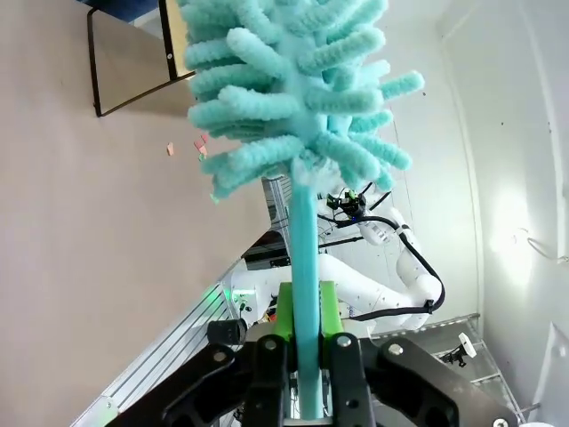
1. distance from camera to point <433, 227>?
That's 142.3 in.
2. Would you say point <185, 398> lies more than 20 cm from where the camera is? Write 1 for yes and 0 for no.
0
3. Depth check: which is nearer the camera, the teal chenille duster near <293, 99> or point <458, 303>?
Pretty sure it's the teal chenille duster near <293, 99>.
